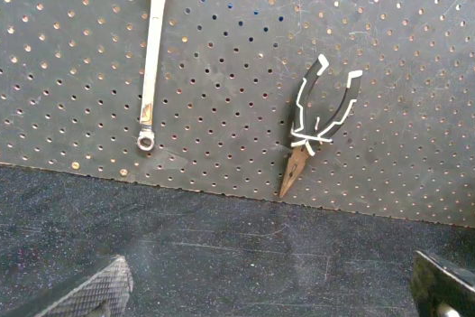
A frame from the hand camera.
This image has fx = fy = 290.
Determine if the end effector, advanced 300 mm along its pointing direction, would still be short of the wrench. Nope.
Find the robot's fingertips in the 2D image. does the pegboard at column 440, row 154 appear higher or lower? Higher.
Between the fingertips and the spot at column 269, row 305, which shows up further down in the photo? The spot at column 269, row 305.
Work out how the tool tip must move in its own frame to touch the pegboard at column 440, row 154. 210 mm right / 82 mm down / 281 mm forward.
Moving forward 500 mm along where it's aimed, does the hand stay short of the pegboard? Nope.
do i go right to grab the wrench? Nope.
